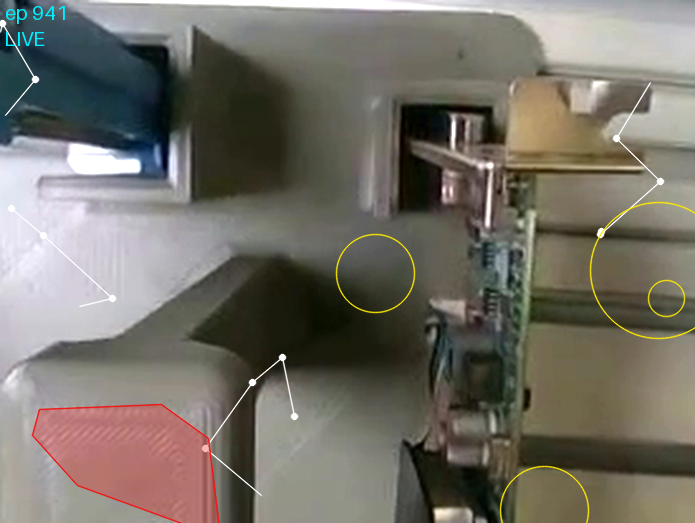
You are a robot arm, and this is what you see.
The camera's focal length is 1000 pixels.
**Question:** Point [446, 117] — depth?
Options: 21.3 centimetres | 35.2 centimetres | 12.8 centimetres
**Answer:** 21.3 centimetres

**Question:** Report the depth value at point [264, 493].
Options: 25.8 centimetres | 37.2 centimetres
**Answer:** 25.8 centimetres

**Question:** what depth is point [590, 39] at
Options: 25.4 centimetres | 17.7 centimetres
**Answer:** 25.4 centimetres

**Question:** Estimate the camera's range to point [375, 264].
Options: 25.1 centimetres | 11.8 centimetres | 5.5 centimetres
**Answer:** 25.1 centimetres

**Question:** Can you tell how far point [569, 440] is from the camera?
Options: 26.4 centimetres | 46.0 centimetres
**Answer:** 26.4 centimetres

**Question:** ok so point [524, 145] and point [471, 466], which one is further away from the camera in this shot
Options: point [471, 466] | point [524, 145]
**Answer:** point [471, 466]

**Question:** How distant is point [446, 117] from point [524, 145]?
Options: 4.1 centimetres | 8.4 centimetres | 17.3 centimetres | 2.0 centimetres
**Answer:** 8.4 centimetres

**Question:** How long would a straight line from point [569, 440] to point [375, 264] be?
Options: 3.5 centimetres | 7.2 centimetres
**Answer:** 7.2 centimetres

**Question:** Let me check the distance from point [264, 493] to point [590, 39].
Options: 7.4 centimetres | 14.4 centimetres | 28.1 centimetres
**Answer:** 14.4 centimetres

